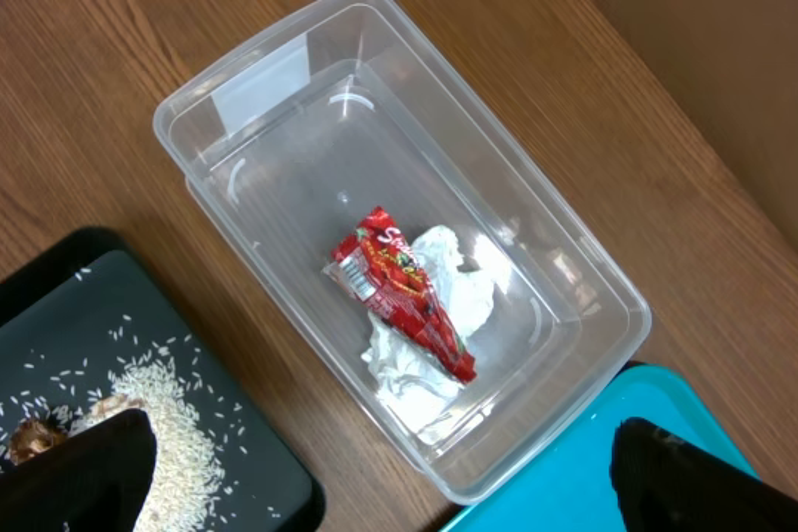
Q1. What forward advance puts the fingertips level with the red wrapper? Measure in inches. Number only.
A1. 9.2

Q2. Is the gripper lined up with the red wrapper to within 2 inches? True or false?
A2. false

